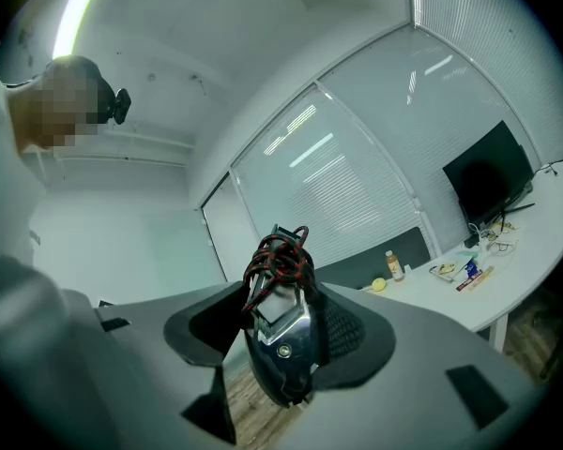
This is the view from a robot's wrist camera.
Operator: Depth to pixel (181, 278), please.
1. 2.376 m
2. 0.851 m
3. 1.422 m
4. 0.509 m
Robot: 3
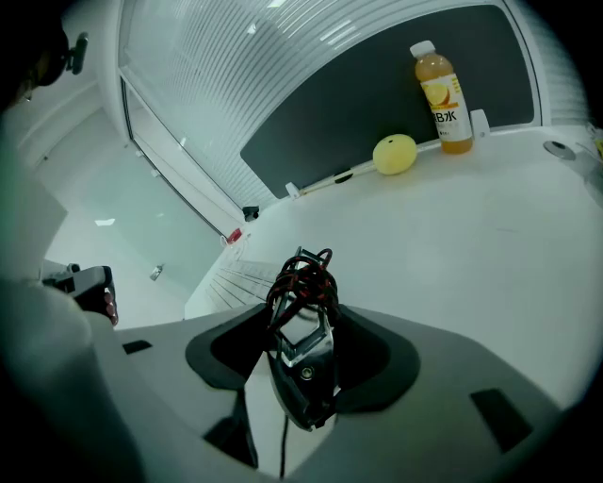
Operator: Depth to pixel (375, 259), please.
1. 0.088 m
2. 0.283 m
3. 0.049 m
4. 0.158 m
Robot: 4
